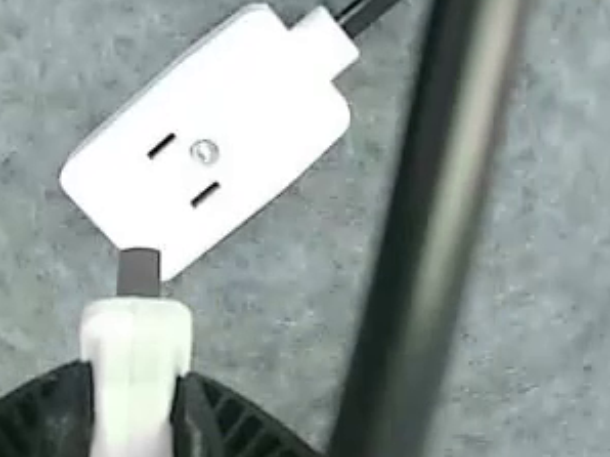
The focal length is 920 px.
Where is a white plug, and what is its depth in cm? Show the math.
Position in the image: (218, 136)
Opposite edges: (105, 232), (340, 31)
Span in the image = √((340 − 105)² + (232 − 31)²) = 309 px
Actual span ≈ 5.7 cm
Depth = focal length × actual span ÷ span in the image = 920 × 5.7 ÷ 309 = 17.0 cm
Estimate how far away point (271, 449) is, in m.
0.117
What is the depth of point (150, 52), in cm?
18.0
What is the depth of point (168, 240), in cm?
17.6
